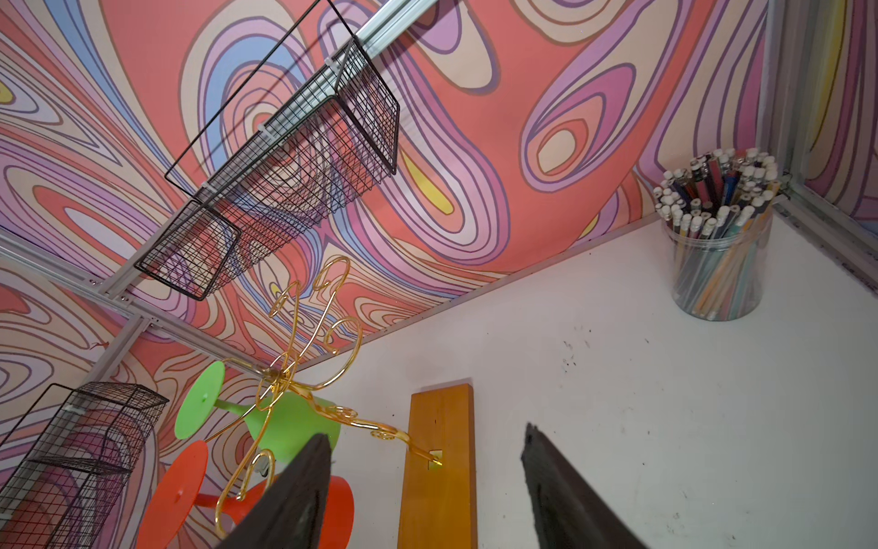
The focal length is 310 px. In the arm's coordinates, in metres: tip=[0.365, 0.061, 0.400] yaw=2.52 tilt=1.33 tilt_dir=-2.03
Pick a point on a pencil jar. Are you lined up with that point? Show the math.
Pencil jar: pixel (718, 267)
Where the gripper would land if lowered vertically: below the image
Gap right in the image ≈ 0.200 m
Gap up in the image ≈ 0.206 m
Image right, in the arm's axes = (cos(yaw), sin(yaw)) = (cos(2.52), sin(2.52)) = (-0.813, 0.582)
Image up, in the arm's axes = (-sin(yaw), cos(yaw)) = (-0.582, -0.813)
Move = gap right × image right + gap up × image up = 0.200 × (-0.813, 0.582) + 0.206 × (-0.582, -0.813) = (-0.282, -0.051) m
New position = tip + move = (0.365, 0.061) + (-0.282, -0.051) = (0.083, 0.010) m
Length of the move = √((-0.282)² + (-0.051)²) = 0.287 m
Lined up (within 0.02 m)? 0.287 ≥ 0.02, so no
